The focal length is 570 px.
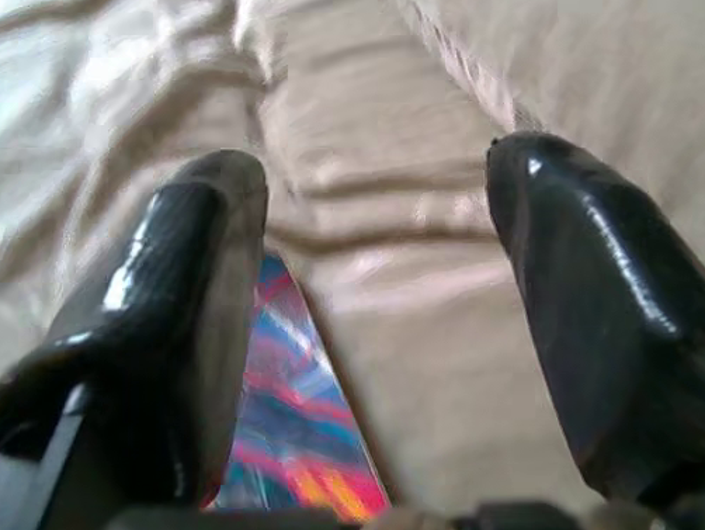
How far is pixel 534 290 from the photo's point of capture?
0.269 feet

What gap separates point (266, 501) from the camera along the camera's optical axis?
0.691 feet

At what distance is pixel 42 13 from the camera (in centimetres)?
54.9

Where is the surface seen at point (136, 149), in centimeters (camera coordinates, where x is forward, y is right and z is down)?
(37.1, -14.2, -7.6)

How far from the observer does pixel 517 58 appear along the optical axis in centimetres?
25.0

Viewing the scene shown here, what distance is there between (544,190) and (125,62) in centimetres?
46.3

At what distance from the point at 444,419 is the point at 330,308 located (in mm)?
75

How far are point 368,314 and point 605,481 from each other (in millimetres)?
186

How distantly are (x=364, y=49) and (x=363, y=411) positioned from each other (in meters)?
0.272

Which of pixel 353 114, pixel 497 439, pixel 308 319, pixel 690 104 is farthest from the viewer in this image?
pixel 353 114

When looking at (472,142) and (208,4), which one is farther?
(208,4)

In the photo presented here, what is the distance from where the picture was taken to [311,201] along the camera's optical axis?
305 mm

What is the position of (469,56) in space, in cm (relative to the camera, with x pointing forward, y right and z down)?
(29.1, 6.2, -11.0)

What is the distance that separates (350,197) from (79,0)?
425 millimetres

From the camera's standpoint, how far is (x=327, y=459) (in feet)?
0.702

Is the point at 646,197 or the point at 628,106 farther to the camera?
the point at 628,106

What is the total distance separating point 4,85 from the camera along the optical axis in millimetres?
479

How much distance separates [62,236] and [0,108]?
0.196 m

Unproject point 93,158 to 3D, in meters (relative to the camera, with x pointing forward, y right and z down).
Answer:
(0.371, -0.170, -0.070)

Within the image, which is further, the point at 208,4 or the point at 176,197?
the point at 208,4

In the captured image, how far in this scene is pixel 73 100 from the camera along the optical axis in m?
0.443

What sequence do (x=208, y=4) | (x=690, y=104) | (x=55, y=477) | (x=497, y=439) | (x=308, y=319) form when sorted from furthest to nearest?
(x=208, y=4) > (x=308, y=319) > (x=497, y=439) > (x=690, y=104) > (x=55, y=477)

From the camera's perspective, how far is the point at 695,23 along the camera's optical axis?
0.583 feet
